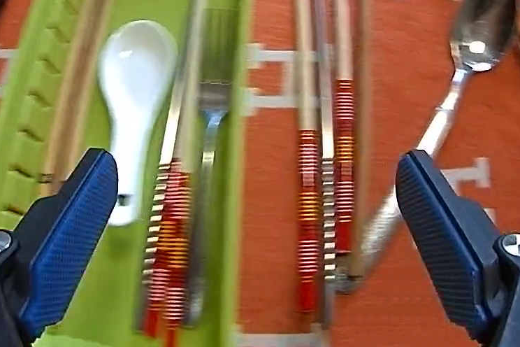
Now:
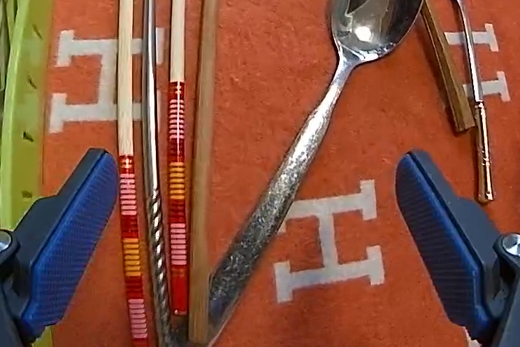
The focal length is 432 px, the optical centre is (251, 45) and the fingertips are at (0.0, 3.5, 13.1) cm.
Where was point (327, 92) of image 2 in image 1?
[450, 92]
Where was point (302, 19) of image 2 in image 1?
[430, 40]
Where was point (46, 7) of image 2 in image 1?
[244, 26]
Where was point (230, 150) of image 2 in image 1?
[383, 131]
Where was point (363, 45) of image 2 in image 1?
[475, 60]
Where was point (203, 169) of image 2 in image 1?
[363, 143]
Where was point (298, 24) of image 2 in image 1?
[427, 44]
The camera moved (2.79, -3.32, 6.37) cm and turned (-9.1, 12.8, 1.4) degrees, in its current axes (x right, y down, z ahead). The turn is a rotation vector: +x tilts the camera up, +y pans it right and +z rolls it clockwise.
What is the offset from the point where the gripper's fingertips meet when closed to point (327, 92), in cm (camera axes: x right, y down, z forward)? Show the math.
In image 1: (450, 92)
Lens distortion: noticeable, but triangulation still works here
Corrected for the turn = (450, 92) rotated by (9.1, -12.8, -1.4) degrees = (342, 19)
Disparity in y = 19 - 92 = -73 px
Pixels from centre = 19 - 45 = -26 px
Depth = (focal length * move down - pixels from centre * move ahead) / disparity = (432 * (-3.32) - (-26) * 6.37) / (-73) = (-1434.24 - (-165.62)) / (-73) = -1268.62 / (-73) = 17.4 cm
Right of the camera = (x - centre x) * depth / focal length = (327 - 251) * 17.4 / 432 = 3.1 cm
Down from the camera = (y - centre y) * depth / focal length = (92 - 45) * 17.4 / 432 = 1.9 cm
From the fingertips = (right, down, depth) - fingertips = (3.1, 1.9, 17.4) - (0.0, 3.5, 13.1) = (3.1, -1.6, 4.3) cm
Between the fingers? no
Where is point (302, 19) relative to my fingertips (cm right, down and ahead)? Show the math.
In image 1: (430, 40)
Lens distortion: noticeable, but triangulation still works here
Corrected for the turn = (430, 40) rotated by (9.1, -12.8, -1.4) degrees = (326, -30)
Disparity in y = -30 - 19 = -49 px
Pixels from centre = -30 - 45 = -75 px
Depth = (focal length * move down - pixels from centre * move ahead) / disparity = (432 * (-3.32) - (-75) * 6.37) / (-49) = (-1434.24 - (-477.75)) / (-49) = -956.49 / (-49) = 19.5 cm
Right of the camera = (x - centre x) * depth / focal length = (302 - 251) * 19.5 / 432 = 2.3 cm
Down from the camera = (y - centre y) * depth / focal length = (19 - 45) * 19.5 / 432 = -1.2 cm
From the fingertips = (right, down, depth) - fingertips = (2.3, -1.2, 19.5) - (0.0, 3.5, 13.1) = (2.3, -4.7, 6.4) cm
Between the fingers? no
